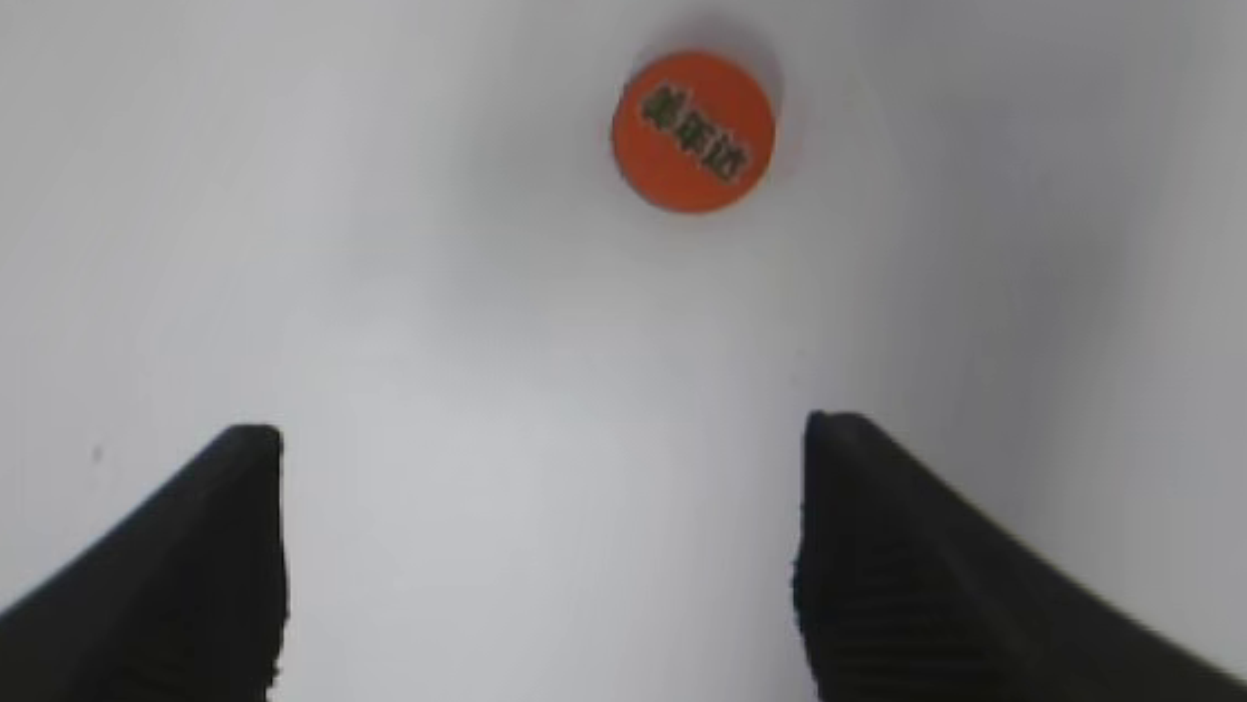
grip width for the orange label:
1.0 inches.
